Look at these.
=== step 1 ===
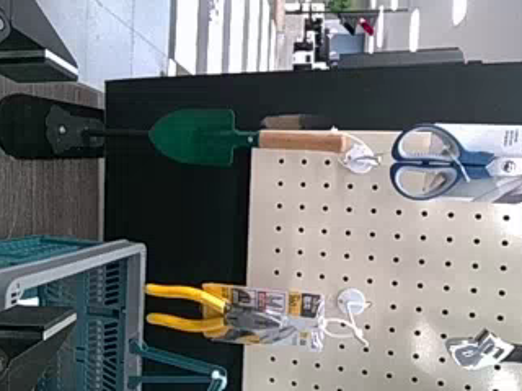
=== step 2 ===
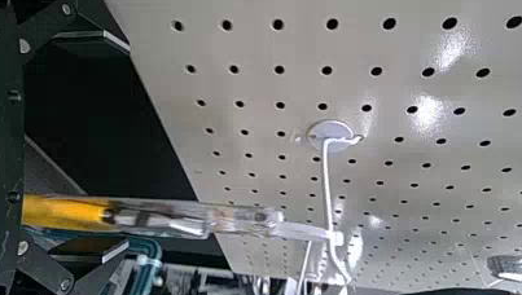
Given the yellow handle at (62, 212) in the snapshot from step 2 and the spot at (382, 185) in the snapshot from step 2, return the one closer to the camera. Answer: yellow handle at (62, 212) in the snapshot from step 2
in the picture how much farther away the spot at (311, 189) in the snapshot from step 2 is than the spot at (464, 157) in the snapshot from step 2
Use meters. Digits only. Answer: 0.063
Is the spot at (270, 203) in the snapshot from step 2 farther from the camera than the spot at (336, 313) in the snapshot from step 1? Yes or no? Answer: No
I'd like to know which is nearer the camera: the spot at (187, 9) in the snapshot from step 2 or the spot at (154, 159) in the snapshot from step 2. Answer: spot at (187, 9) in the snapshot from step 2
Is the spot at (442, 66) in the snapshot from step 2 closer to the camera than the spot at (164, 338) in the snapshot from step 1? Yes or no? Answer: Yes
